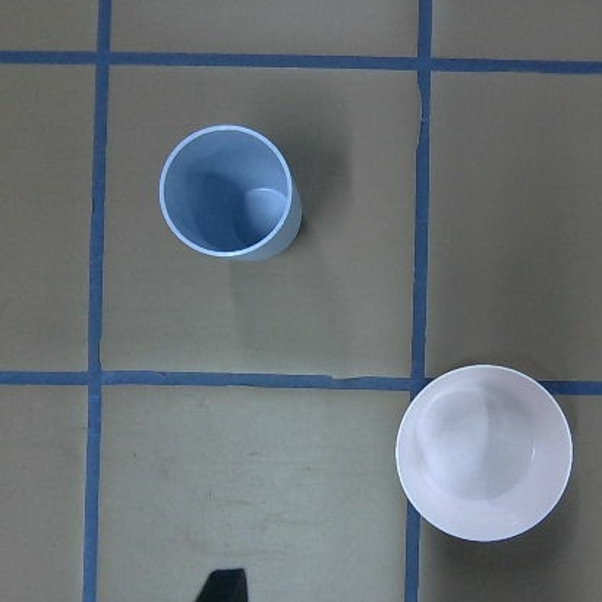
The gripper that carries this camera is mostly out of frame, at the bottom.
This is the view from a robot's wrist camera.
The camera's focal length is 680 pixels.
Still short of the cup near (229, 198) after the jaws advance 50 cm straight ahead? (Y/N)
N
Sideways adjustment for the cup near (229, 198)? Reply in plain English.
The horizontal offset in the image from the tool tip to the cup near (229, 198) is 13.8 cm left.
In the wrist-mounted camera's picture, how far above or below the tool's aim does the cup near (229, 198) appear? Reply in plain English.
On the wrist cam picture, the cup near (229, 198) is away from where the fingers aim, vertically, by 11.9 cm up.
